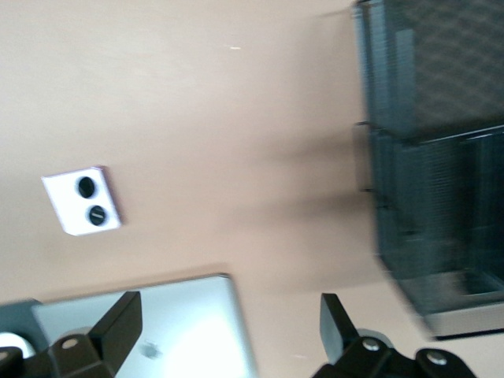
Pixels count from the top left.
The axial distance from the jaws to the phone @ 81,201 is 25.5 centimeters.
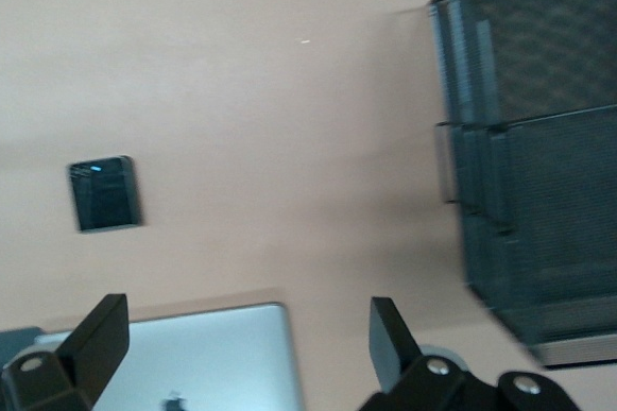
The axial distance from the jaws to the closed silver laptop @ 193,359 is 30.6 centimeters.
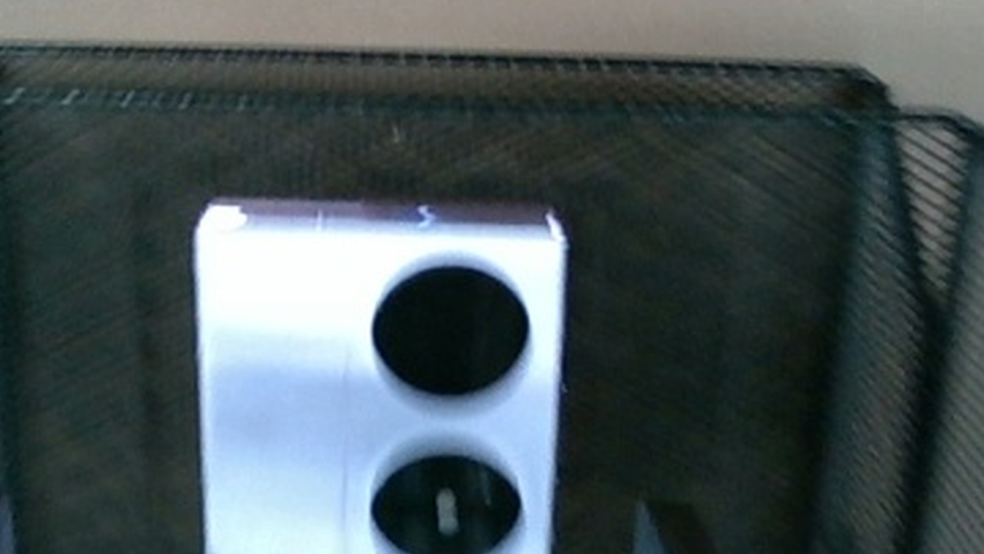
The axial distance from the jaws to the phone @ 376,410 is 5.5 centimeters.
